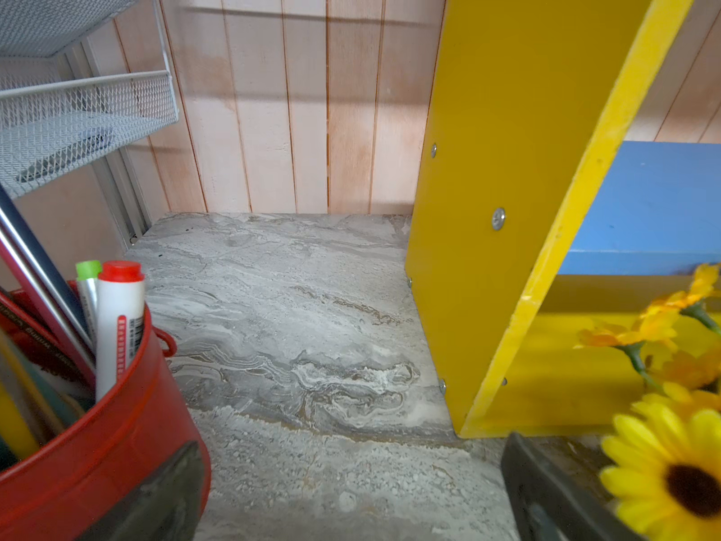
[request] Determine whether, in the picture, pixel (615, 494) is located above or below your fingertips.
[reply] Below
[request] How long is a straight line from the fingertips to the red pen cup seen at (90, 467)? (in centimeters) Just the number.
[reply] 9
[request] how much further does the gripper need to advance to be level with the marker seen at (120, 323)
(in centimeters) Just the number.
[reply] 4
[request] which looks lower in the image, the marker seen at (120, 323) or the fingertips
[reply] The fingertips
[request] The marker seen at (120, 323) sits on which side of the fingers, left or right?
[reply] left
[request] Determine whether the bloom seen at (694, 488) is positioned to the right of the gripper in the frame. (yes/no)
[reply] Yes
